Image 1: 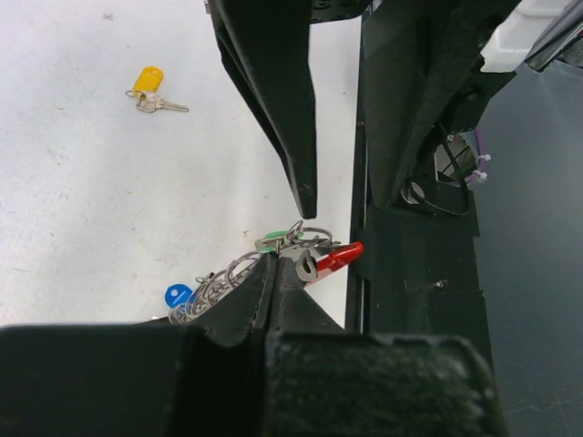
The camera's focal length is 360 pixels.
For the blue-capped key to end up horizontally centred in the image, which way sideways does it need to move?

right

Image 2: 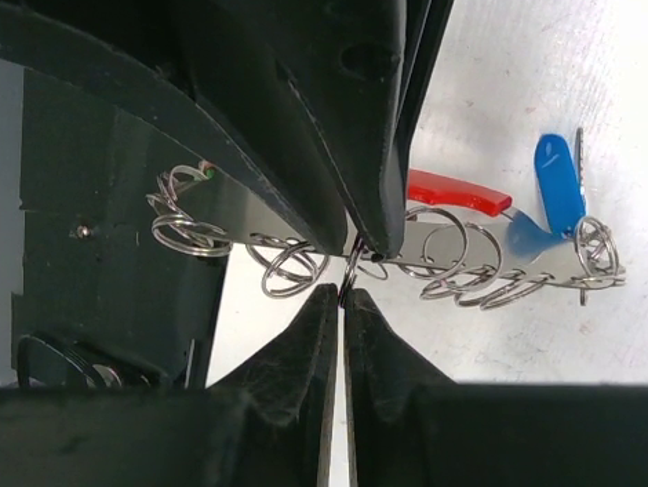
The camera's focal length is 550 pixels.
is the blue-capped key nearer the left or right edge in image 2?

right

